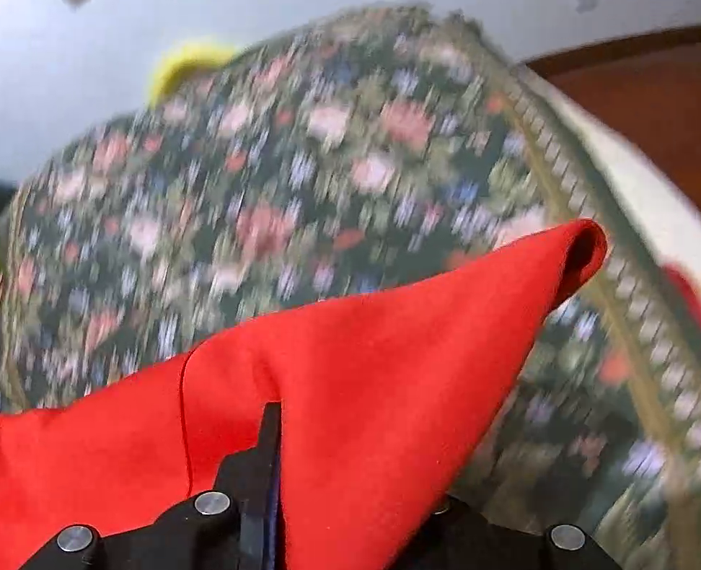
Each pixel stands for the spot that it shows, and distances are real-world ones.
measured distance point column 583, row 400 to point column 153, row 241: 454 millimetres
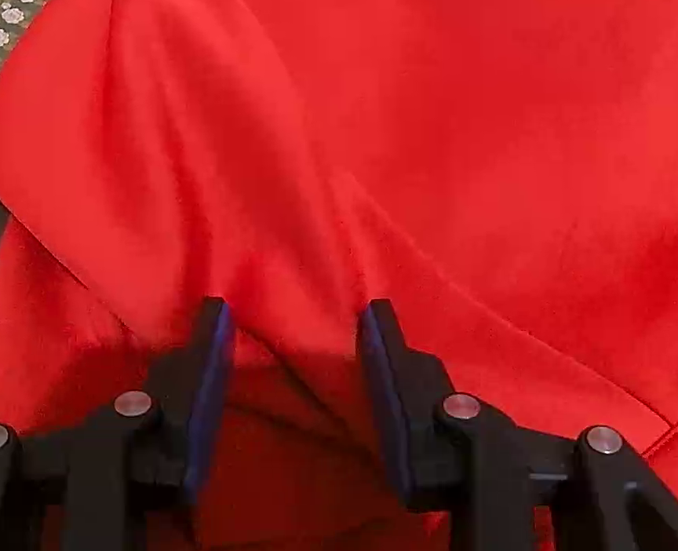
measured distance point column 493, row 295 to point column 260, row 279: 59 millimetres
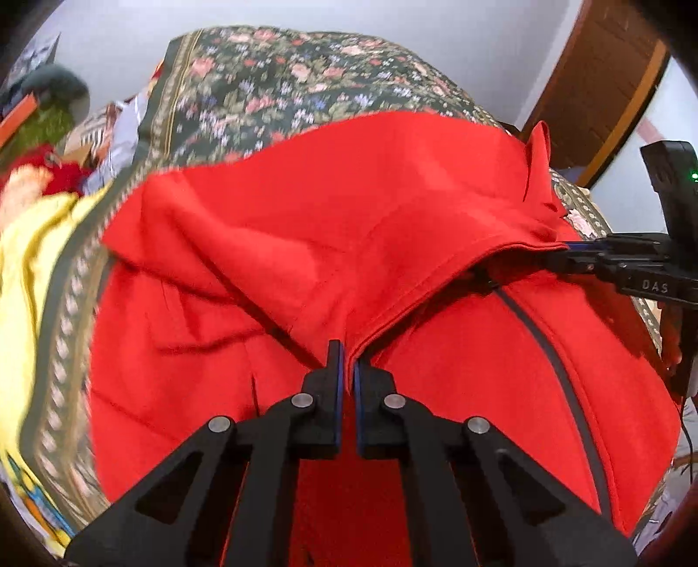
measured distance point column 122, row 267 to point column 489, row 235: 254 millimetres
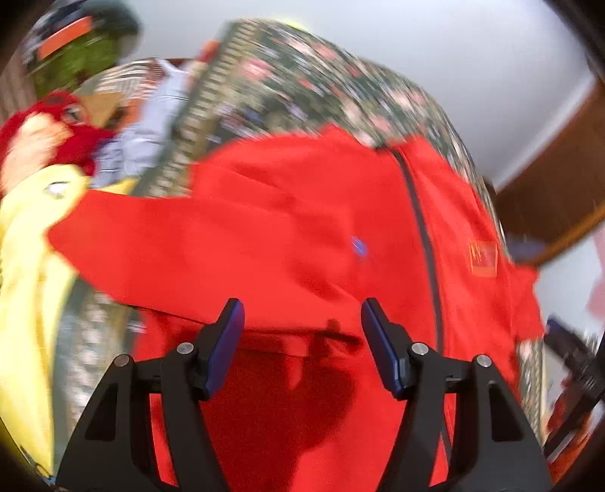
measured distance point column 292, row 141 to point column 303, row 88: 118 millimetres
